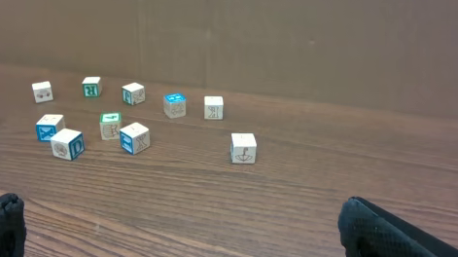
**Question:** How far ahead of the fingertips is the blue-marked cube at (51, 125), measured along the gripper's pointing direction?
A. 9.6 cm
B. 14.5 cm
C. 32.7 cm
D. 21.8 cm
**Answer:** C.

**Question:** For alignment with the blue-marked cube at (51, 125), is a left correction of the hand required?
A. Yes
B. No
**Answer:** A.

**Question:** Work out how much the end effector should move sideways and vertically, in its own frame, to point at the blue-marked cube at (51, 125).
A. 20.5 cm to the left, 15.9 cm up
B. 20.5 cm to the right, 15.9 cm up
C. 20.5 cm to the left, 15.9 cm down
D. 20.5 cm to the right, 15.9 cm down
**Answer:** C.

